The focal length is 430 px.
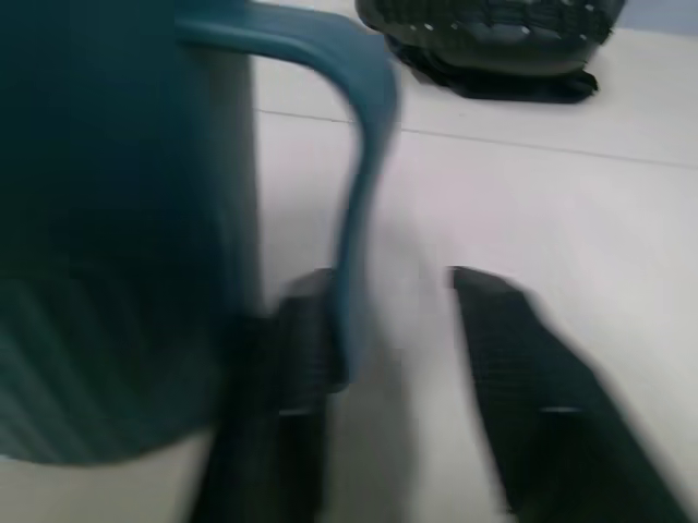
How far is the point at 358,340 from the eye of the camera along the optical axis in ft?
0.279

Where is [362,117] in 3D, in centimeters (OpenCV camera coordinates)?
(0.3, -2.1, 6.2)

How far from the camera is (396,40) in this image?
1.037ft

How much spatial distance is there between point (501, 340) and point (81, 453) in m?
0.087

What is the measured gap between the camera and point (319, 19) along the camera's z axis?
61 millimetres

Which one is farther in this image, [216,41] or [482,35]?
[482,35]

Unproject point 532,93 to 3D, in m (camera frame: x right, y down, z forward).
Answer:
(0.136, -0.121, 0.308)

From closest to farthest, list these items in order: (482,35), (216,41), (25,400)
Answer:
(216,41) → (25,400) → (482,35)

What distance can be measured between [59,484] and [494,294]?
3.85 inches

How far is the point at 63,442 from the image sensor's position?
0.285ft

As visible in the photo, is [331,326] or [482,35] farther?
[482,35]

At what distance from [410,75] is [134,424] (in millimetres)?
317

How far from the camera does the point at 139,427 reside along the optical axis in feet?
0.290

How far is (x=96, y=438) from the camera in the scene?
0.087 meters

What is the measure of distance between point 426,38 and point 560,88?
0.107 meters

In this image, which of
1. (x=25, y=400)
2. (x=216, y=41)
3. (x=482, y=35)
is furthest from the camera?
(x=482, y=35)

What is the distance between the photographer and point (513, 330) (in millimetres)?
71

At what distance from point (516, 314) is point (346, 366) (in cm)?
3.1

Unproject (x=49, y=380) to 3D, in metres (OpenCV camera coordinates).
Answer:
(-0.052, 0.021, 0.075)

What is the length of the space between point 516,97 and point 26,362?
12.81 inches

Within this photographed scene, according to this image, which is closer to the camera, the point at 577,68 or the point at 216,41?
the point at 216,41

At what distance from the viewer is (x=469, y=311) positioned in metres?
0.081

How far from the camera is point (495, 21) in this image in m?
0.261
